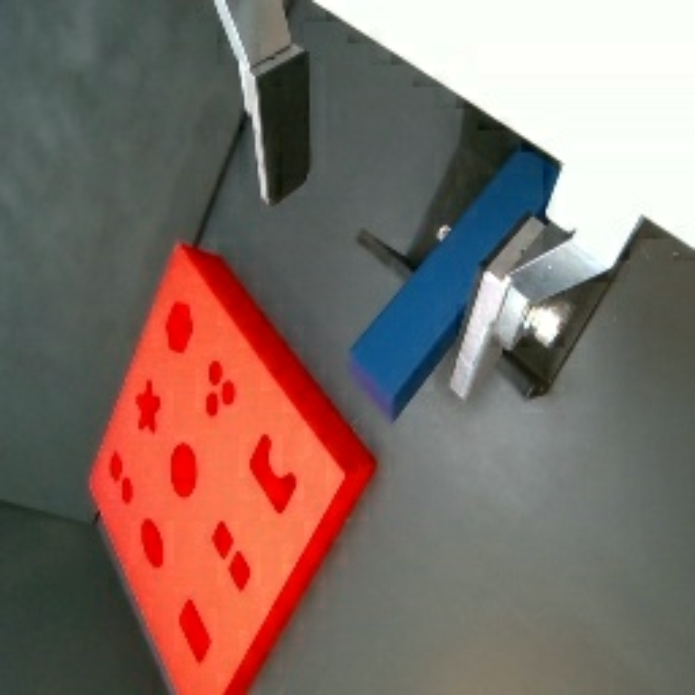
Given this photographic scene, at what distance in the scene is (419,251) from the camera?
31.1 cm

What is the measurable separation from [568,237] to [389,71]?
281 mm

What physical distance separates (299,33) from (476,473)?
1.058 feet

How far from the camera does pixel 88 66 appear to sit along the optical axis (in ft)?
1.229

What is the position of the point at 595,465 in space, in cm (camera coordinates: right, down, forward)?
(15.5, 5.2, 25.4)

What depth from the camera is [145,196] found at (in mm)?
418

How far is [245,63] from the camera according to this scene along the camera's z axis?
12.1 centimetres

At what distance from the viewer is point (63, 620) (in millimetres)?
450

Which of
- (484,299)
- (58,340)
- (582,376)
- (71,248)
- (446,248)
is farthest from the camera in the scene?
(58,340)

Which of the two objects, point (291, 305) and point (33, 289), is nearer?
point (291, 305)

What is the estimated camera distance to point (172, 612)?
37.4 cm

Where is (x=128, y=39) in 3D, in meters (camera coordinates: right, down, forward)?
(-0.186, -0.207, 0.373)

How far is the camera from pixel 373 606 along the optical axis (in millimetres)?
327

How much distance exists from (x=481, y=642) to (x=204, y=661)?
223 mm

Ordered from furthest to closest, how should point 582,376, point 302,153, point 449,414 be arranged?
point 449,414, point 582,376, point 302,153

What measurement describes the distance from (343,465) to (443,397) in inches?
3.16

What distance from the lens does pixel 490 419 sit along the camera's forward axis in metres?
0.287

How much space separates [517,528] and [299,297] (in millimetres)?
218

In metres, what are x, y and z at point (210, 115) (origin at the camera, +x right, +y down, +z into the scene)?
(-0.123, -0.168, 0.404)

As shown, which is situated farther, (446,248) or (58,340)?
(58,340)

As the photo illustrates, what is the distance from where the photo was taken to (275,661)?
375mm

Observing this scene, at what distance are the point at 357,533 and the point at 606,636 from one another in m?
0.170

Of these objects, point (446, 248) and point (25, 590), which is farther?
point (25, 590)
